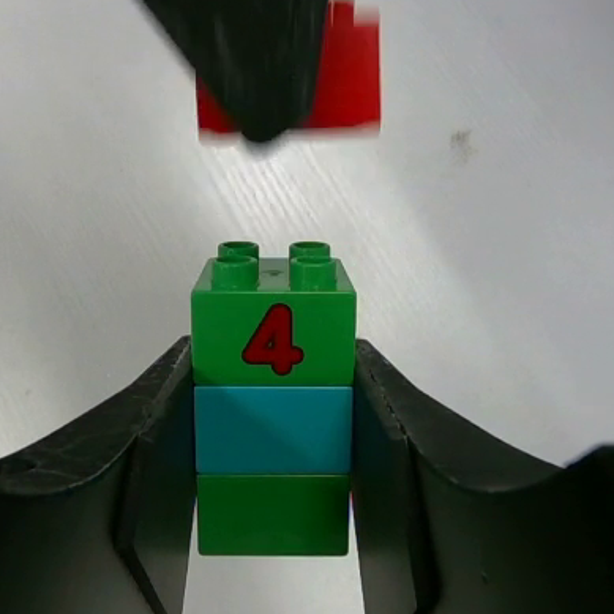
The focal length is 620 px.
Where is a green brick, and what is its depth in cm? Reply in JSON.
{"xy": [251, 515], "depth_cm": 12.8}
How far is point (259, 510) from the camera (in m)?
0.127
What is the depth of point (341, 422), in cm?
12.3
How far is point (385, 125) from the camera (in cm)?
35.0
